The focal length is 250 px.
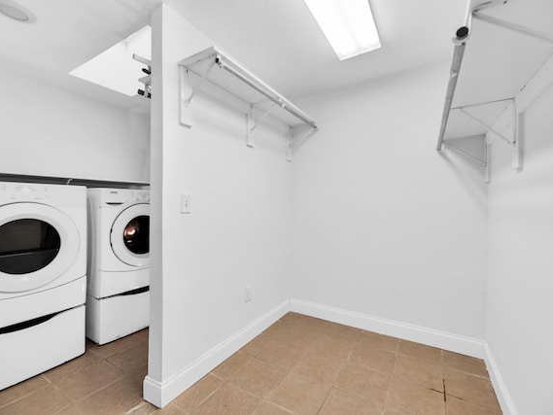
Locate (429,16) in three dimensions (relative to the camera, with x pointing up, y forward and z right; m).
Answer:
(1.18, 1.54, 0.94)

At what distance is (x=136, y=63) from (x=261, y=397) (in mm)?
3064

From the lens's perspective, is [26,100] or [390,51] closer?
[390,51]

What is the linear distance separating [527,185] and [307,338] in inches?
70.6

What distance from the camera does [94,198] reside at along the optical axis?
2052 millimetres

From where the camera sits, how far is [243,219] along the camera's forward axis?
2.04 metres

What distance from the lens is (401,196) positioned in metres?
2.15

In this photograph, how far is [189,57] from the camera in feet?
4.63

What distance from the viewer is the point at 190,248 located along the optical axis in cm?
157

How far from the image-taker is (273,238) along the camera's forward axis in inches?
96.0

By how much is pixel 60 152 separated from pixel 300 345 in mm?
2977

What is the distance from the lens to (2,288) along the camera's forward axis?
1.50 metres

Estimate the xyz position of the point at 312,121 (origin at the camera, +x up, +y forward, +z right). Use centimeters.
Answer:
(81, 237, 34)

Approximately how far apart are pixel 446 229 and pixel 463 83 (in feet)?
4.16

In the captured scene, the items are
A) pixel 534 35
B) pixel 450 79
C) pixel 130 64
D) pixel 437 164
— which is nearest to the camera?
pixel 534 35

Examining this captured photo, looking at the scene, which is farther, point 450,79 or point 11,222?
point 11,222

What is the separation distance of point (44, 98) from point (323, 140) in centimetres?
275

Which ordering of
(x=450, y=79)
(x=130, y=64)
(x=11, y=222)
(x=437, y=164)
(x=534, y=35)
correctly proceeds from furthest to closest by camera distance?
(x=130, y=64) > (x=437, y=164) > (x=11, y=222) > (x=450, y=79) > (x=534, y=35)

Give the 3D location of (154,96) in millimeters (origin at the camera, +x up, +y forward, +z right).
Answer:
(626, 1427, -693)

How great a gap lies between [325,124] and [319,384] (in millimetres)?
2163

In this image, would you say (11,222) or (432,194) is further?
(432,194)

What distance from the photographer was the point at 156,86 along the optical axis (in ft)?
4.64

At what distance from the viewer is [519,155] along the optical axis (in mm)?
1255
